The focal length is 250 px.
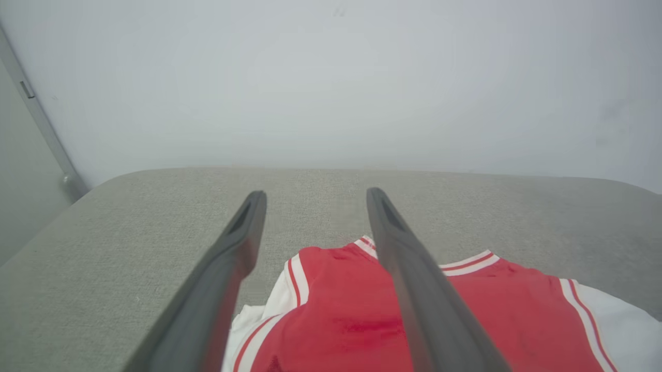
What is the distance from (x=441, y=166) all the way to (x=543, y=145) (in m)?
0.275

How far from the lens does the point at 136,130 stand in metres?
0.579

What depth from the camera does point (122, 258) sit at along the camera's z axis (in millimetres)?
279

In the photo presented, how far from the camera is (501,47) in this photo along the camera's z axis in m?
0.523

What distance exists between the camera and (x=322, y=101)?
562 millimetres

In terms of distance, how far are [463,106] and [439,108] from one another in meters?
0.056

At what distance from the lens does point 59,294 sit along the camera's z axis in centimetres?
23.7

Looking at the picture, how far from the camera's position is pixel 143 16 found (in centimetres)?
46.0

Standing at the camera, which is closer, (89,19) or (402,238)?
(402,238)

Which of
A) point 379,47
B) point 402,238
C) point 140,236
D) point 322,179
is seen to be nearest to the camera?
point 402,238

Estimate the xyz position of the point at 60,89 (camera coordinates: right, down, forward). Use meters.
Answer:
(-0.584, -0.195, 0.522)

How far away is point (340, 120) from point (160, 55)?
39.0 centimetres

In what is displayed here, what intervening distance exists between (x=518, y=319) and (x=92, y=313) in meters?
0.395

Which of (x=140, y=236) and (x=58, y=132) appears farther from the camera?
(x=58, y=132)

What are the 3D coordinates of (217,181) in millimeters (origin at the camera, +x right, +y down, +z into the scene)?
(-186, 4, 424)

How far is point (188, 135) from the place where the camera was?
592 millimetres

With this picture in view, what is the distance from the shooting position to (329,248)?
0.289 metres

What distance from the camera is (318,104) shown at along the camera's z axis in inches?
22.26

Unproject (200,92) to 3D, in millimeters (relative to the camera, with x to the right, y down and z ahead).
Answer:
(-276, -184, 540)

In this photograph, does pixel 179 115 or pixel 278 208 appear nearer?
pixel 278 208

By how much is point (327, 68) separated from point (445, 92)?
0.270m

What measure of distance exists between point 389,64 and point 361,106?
10.3 cm

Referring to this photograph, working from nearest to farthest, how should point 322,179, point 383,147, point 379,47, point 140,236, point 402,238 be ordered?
point 402,238 < point 140,236 < point 322,179 < point 379,47 < point 383,147
